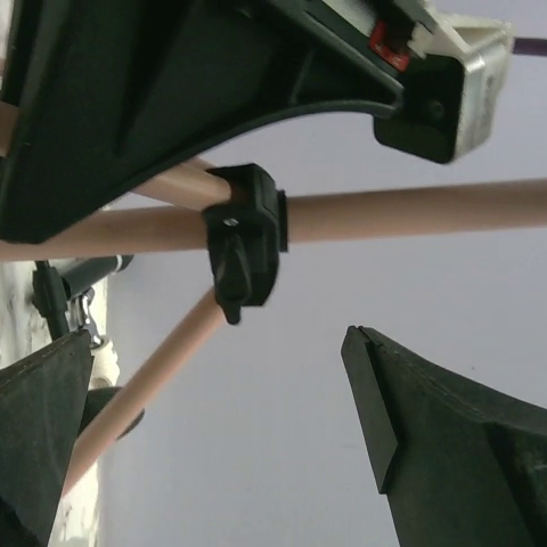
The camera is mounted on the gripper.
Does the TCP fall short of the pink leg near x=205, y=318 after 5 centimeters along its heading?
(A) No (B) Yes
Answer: A
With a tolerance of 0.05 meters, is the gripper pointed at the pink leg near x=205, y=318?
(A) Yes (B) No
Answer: A
